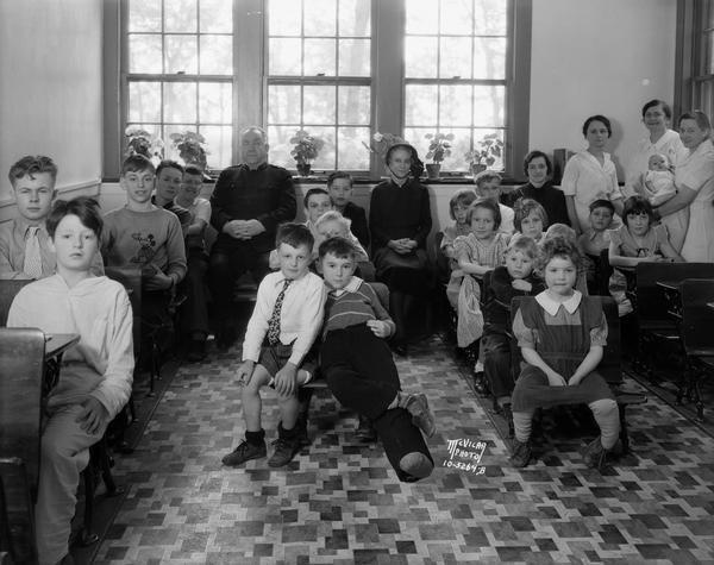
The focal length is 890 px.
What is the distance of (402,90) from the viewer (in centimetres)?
730

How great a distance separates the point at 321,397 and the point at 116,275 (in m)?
1.41

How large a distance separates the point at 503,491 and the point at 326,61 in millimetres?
4705

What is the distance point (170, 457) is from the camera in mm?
3895

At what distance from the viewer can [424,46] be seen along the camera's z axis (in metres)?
7.34

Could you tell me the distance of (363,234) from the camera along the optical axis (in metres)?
6.57

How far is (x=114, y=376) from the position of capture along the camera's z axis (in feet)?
9.45

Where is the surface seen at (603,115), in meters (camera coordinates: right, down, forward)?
(1.99, -1.35, 7.20)

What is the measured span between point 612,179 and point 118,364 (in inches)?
186

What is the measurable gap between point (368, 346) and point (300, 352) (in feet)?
1.00

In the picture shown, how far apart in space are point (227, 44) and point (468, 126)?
2.09m

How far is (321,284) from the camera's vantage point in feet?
13.0

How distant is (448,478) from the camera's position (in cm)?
367

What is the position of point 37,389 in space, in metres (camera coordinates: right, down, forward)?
(-0.86, 0.29, 2.40)

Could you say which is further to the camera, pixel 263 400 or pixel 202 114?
pixel 202 114

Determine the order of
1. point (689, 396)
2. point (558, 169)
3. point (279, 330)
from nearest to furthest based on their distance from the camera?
point (279, 330) < point (689, 396) < point (558, 169)

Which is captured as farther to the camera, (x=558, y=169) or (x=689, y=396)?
(x=558, y=169)

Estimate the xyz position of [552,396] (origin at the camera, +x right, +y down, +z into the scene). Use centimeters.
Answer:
(82, 48, 371)

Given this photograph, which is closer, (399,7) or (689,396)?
(689,396)

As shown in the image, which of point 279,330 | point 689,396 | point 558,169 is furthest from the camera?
point 558,169

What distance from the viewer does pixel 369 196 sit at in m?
7.13

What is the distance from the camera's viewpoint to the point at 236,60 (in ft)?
23.7

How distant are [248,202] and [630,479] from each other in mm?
3759
